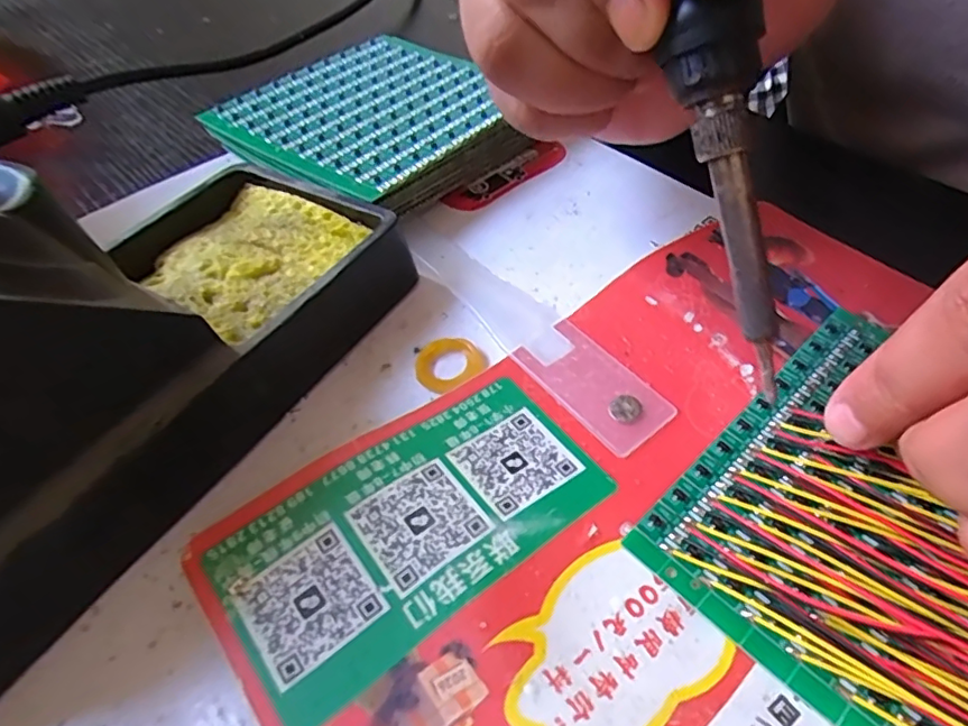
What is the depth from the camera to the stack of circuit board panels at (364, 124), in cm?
24.5
